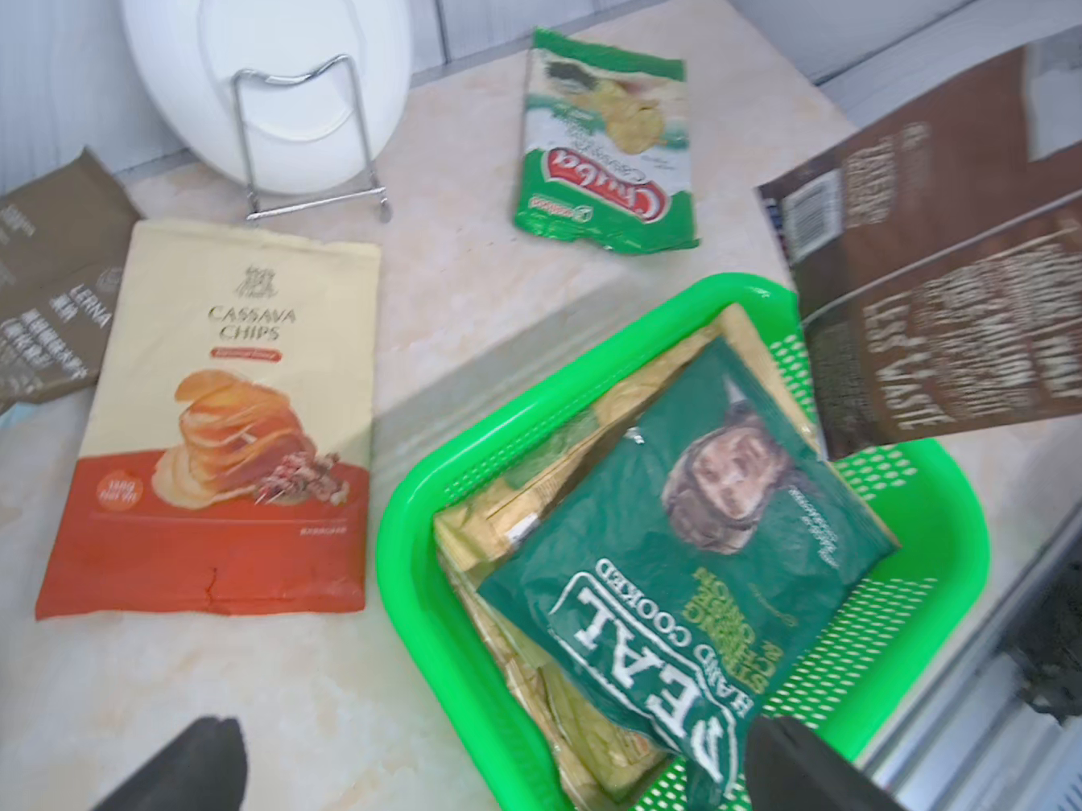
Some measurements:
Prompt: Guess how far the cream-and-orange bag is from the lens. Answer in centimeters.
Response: 36.2

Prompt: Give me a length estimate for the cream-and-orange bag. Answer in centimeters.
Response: 27.6

